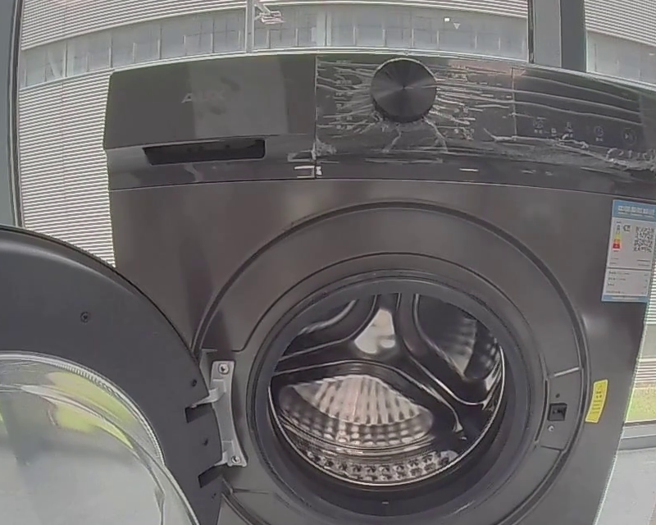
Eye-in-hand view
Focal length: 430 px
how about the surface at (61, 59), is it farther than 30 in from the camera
yes
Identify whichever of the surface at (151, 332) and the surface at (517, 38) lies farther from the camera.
the surface at (517, 38)
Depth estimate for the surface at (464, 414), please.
approx. 28.9 in
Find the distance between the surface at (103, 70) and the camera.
approx. 42.5 in
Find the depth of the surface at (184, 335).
approx. 17.3 in
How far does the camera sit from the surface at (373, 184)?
approx. 15.9 in
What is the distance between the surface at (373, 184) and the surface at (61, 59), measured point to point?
approx. 46.1 in
